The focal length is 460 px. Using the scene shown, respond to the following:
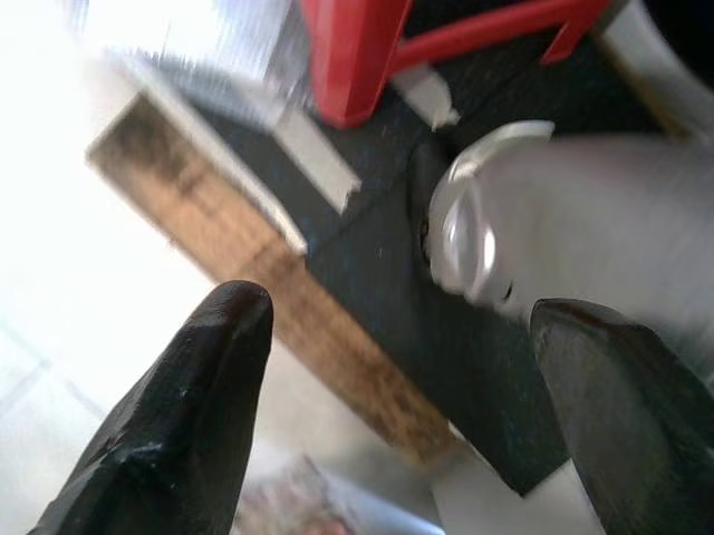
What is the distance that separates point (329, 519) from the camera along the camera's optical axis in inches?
32.72

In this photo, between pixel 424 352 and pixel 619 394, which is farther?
pixel 424 352

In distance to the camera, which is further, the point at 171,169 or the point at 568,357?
the point at 171,169

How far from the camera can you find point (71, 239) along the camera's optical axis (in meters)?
0.695

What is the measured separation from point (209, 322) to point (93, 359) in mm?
789

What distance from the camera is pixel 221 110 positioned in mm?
560

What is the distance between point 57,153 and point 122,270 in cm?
19.9

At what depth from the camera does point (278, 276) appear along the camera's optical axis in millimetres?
664

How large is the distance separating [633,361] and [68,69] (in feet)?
2.662

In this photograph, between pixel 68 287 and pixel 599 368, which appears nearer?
pixel 599 368

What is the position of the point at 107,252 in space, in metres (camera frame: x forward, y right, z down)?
(0.701, -0.404, -0.025)

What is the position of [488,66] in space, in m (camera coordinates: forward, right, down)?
(0.571, 0.159, -0.259)

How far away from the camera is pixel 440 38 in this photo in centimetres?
41.3

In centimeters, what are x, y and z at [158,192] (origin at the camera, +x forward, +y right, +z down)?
(63.0, -28.9, -10.8)

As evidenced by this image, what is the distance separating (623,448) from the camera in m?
0.071

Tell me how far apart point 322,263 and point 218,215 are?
0.560 ft

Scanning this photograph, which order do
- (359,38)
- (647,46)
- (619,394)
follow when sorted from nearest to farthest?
(619,394) → (359,38) → (647,46)

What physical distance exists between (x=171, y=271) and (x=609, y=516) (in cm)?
73.2

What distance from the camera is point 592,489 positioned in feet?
0.257

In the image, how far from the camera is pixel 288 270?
0.663 metres

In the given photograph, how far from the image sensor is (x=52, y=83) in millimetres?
652

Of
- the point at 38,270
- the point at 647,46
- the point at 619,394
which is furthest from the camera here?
the point at 38,270

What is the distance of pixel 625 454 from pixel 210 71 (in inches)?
22.17
